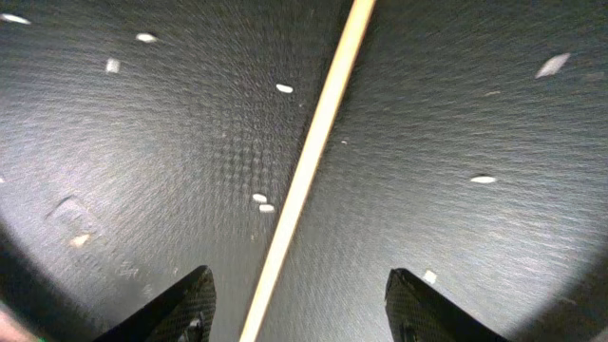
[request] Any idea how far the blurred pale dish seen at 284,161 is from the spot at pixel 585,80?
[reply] Not visible
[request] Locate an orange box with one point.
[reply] Can't see any orange box
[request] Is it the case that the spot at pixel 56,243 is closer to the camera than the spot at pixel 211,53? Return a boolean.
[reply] False
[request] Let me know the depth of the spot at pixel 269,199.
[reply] 0.153 metres
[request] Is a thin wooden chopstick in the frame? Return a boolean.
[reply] True
